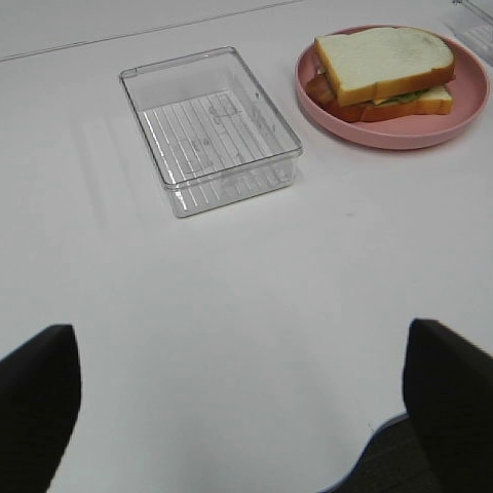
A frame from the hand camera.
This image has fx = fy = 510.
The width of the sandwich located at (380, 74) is 14.5 cm.
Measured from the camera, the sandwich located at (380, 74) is 52.9 cm away.
